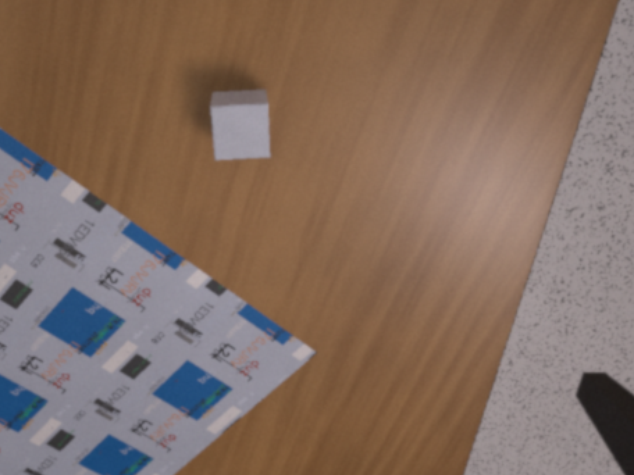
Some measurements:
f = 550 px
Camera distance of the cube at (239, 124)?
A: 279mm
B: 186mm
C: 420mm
B
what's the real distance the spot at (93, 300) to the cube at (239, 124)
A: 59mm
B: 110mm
B
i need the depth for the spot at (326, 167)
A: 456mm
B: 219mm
B
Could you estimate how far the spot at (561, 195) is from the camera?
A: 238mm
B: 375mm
A
